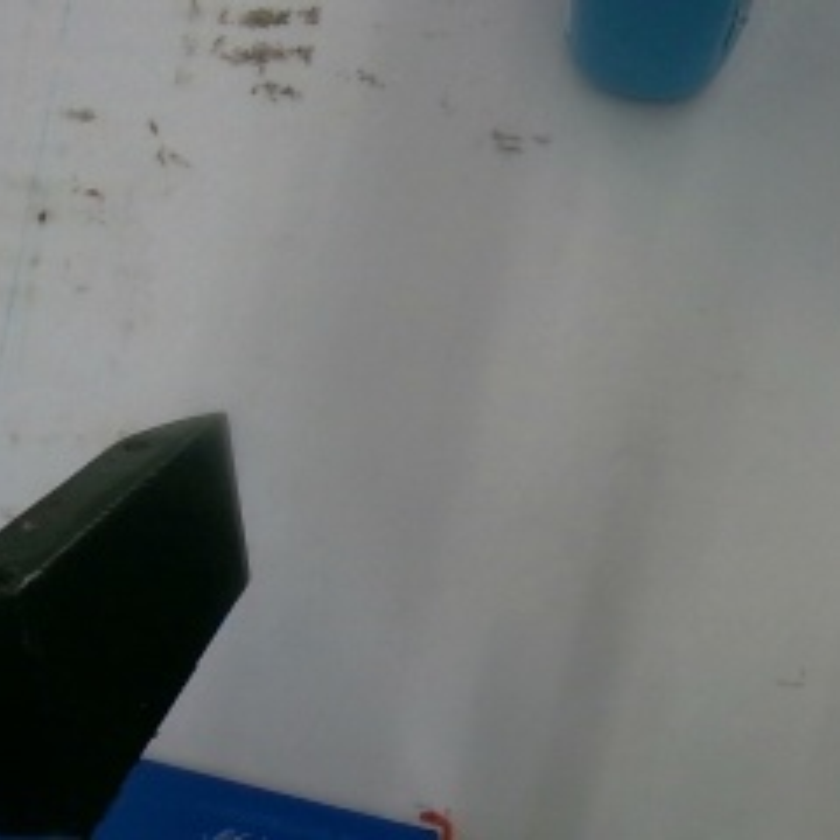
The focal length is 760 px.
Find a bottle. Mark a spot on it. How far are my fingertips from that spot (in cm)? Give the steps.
Where the fingertips would meet: at (576, 470), depth ~ 11.4 cm
Bottle: at (652, 43), depth ~ 18.1 cm
Forward = object depth - fingertip depth = 18.1 - 11.4 = 6.7 cm
Right of the fingertips ~ 2.4 cm
Down from the fingertips ~ -9.8 cm
Distance = sqrt(forward**2 + right**2 + down**2) = sqrt(6.7**2 + 2.4**2 + (-9.8)**2) = 12.1 cm
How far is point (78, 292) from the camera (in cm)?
21.9
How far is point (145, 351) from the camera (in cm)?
21.7
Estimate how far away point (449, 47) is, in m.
0.21
